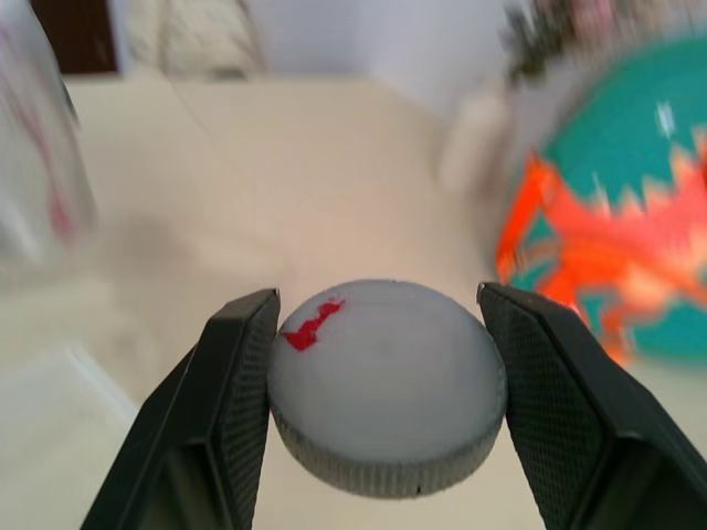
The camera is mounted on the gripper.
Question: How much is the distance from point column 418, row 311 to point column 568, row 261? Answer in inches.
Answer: 13.7 inches

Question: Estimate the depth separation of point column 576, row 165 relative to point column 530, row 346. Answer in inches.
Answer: 11.8 inches

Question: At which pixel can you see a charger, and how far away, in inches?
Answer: can't see any charger

